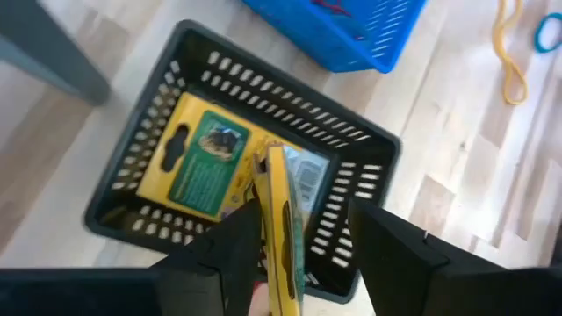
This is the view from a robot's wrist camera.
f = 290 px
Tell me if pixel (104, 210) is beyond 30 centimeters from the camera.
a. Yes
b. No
b.
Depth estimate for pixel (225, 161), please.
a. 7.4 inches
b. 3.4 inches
a.
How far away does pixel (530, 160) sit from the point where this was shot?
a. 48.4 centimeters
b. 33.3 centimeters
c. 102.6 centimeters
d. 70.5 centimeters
b.
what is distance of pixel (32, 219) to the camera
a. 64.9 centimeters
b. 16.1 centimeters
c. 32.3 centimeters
b.
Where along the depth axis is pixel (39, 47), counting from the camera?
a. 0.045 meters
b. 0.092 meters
b.
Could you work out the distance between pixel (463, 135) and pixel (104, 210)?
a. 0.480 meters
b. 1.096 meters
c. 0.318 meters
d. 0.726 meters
c.
